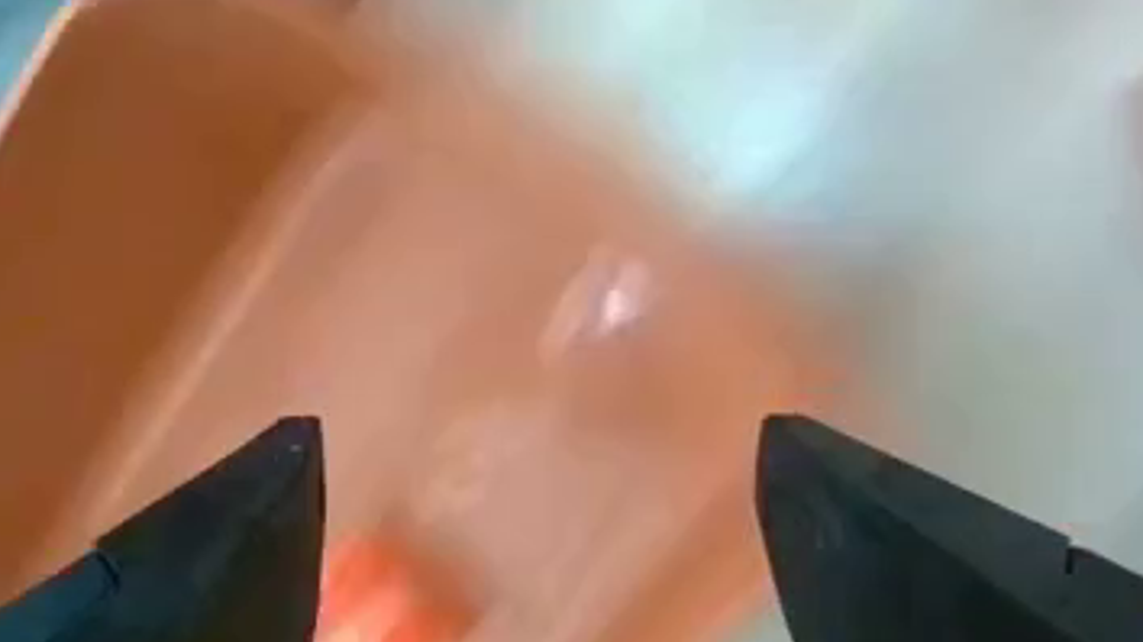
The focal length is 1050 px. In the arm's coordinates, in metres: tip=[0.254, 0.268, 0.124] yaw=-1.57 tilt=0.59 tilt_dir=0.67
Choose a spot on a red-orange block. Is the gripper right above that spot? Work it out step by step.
Red-orange block: at (366, 633)
Where the gripper would land: (703, 432)
Gap right in the picture ~ -0.075 m
Gap up in the picture ~ -0.045 m
Picture right, in the arm's axes = (cos(yaw), sin(yaw)) = (cos(-1.57), sin(-1.57)) = (0.001, -1.000)
Picture up, in the arm's axes = (-sin(yaw), cos(yaw)) = (1.000, 0.001)
Move = gap right * picture right + gap up * picture up = -0.075 * (0.001, -1.000) + (-0.045) * (1.000, 0.001) = (-0.045, 0.075) m
Goal = tip + move = (0.254, 0.268) + (-0.045, 0.075) = (0.209, 0.343) m
Length of the move = sqrt((-0.045)**2 + 0.075**2) = 0.087 m
Lined up (within 0.02 m)? 0.087 >= 0.02, so no
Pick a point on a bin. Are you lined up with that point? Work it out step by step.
Bin: at (114, 279)
Where the gripper would land: (703, 432)
Gap right in the picture ~ -0.107 m
Gap up in the picture ~ 0.031 m
Picture right, in the arm's axes = (cos(yaw), sin(yaw)) = (cos(-1.57), sin(-1.57)) = (0.001, -1.000)
Picture up, in the arm's axes = (-sin(yaw), cos(yaw)) = (1.000, 0.001)
Move = gap right * picture right + gap up * picture up = -0.107 * (0.001, -1.000) + 0.031 * (1.000, 0.001) = (0.031, 0.107) m
Goal = tip + move = (0.254, 0.268) + (0.031, 0.107) = (0.285, 0.375) m
Length of the move = sqrt(0.031**2 + 0.107**2) = 0.111 m
Lined up (within 0.02 m)? 0.111 >= 0.02, so no
